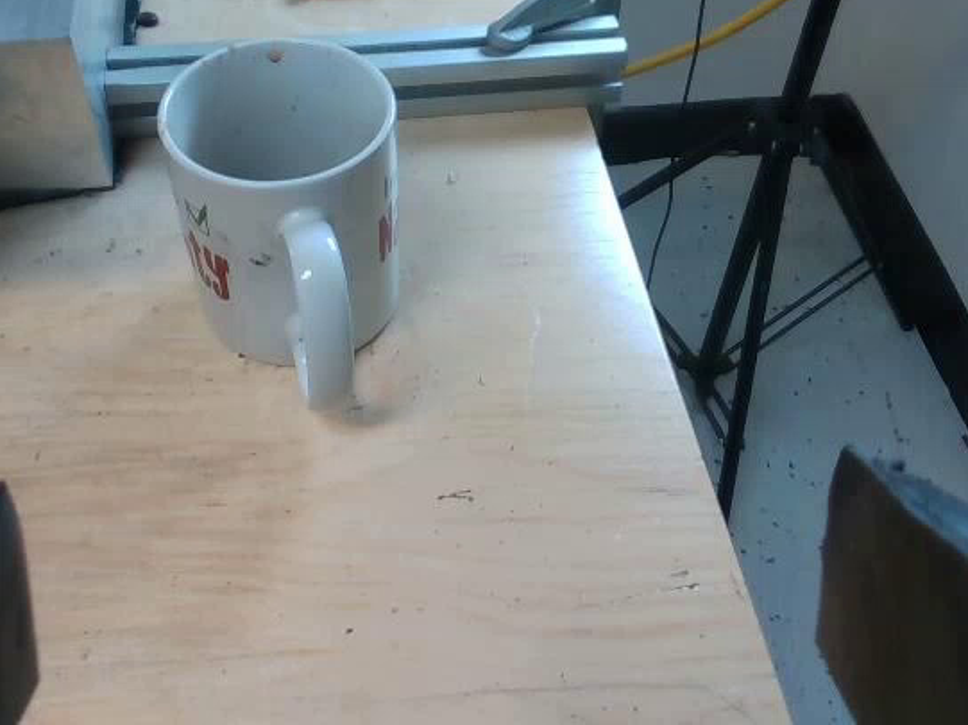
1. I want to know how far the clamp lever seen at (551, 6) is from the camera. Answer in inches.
About 20.7 in
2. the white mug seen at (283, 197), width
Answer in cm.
About 7.7 cm
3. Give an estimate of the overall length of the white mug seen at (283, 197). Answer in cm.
About 12.3 cm
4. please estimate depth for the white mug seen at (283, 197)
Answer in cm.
About 36.2 cm
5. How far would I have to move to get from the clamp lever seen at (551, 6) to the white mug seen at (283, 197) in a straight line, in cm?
About 22.4 cm
